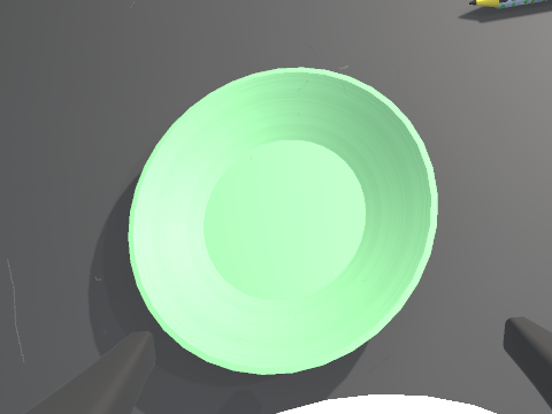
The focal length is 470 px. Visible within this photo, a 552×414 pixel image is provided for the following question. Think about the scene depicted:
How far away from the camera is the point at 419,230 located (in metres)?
0.221

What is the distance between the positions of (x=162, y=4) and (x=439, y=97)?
21.6cm

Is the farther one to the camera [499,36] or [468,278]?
[499,36]

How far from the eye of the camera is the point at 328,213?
0.834 ft

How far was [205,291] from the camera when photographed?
0.255 metres

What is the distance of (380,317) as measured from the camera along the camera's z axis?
0.211 meters

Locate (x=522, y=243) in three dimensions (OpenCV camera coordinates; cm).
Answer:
(12.2, 1.8, 22.4)

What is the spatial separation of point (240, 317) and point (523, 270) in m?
0.142

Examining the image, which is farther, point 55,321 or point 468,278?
point 55,321

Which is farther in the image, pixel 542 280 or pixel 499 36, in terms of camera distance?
pixel 499 36

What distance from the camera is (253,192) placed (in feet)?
0.892

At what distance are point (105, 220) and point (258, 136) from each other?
0.367 ft

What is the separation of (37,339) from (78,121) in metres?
0.148

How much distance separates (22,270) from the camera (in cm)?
30.6

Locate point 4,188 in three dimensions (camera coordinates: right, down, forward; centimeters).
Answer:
(-18.9, -1.3, 33.4)

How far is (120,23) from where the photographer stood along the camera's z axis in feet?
1.163

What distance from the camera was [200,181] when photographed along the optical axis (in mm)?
280
